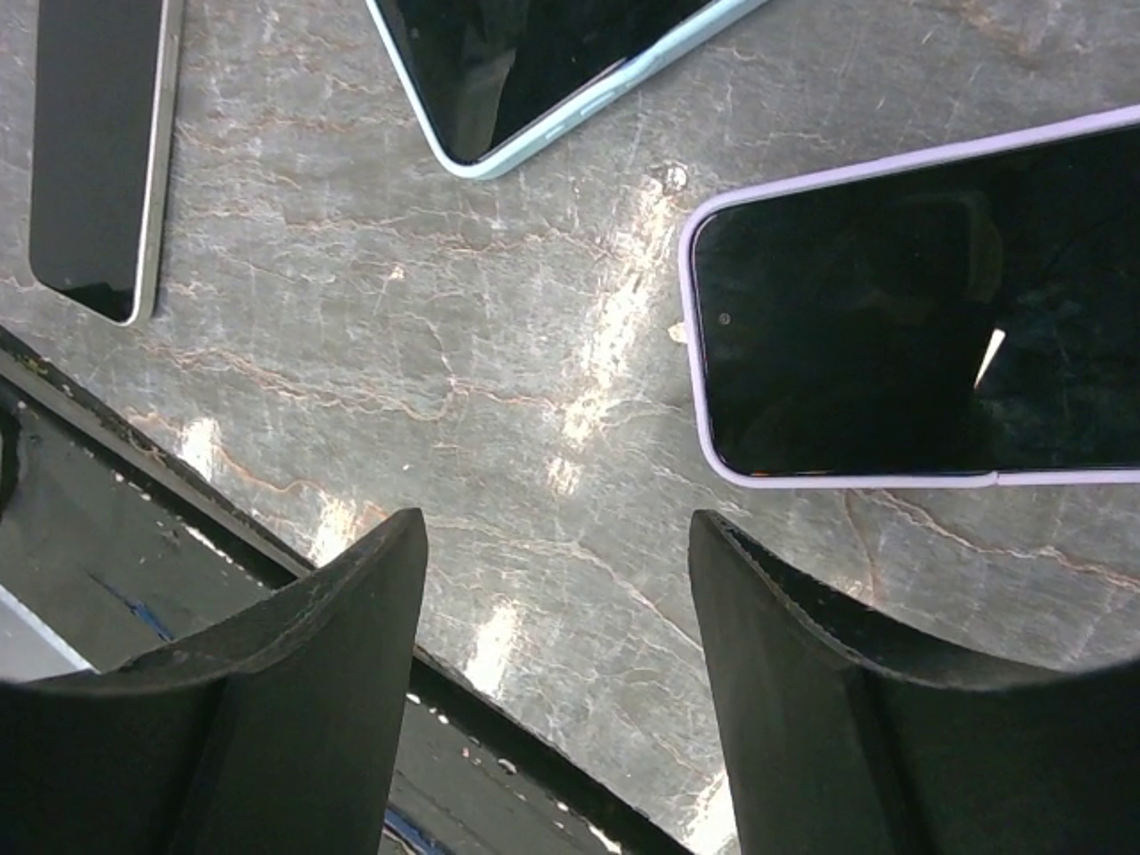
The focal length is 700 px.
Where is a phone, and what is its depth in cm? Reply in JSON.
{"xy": [912, 319], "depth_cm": 15.7}
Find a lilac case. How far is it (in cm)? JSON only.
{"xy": [709, 209], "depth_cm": 17.1}
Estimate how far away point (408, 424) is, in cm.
24.1
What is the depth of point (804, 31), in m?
0.165
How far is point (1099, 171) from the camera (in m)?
0.137
